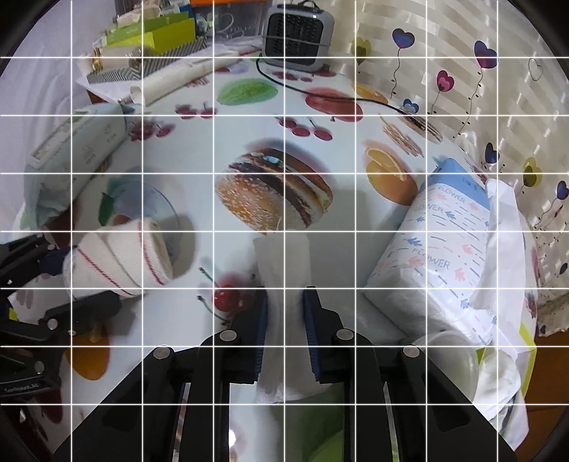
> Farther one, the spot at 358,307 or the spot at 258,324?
the spot at 358,307
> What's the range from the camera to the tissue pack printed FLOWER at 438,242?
0.10 m
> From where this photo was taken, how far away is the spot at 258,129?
0.21 m
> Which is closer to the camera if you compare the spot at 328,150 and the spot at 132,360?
the spot at 132,360
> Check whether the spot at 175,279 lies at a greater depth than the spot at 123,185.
nope
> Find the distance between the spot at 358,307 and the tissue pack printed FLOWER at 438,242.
0.07 m
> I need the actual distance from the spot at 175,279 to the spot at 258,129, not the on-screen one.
0.17 m
